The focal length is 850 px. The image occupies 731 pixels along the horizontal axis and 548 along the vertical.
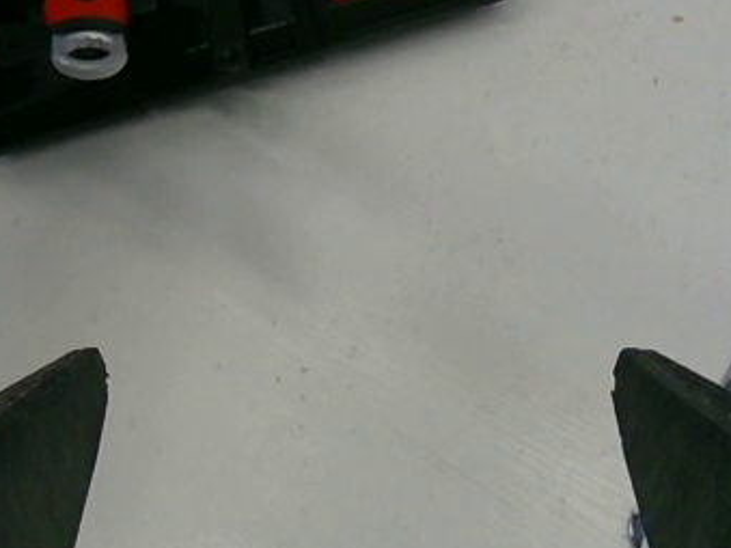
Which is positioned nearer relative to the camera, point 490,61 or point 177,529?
point 177,529

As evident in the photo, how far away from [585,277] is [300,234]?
16.6 centimetres

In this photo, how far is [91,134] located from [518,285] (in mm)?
293

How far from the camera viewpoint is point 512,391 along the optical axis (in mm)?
454

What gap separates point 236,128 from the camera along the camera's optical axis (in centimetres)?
53.7

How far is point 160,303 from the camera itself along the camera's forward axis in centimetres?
50.4

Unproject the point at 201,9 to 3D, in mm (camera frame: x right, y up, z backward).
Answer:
(-104, 168, -532)

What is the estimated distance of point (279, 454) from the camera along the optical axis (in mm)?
463

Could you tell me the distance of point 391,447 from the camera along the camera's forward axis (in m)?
0.454

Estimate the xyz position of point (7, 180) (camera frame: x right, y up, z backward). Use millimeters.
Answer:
(-234, 62, -552)

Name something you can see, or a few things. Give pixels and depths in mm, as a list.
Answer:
- red-handled wrench [89,24]: 363 mm

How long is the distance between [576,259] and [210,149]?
235 millimetres

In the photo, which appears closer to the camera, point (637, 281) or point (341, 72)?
point (637, 281)

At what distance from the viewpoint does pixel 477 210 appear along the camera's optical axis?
49.2cm

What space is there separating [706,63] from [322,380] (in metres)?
0.294

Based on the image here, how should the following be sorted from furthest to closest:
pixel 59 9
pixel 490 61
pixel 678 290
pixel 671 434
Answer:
pixel 490 61
pixel 678 290
pixel 59 9
pixel 671 434

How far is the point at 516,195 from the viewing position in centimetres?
49.1

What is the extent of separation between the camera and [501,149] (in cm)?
50.2
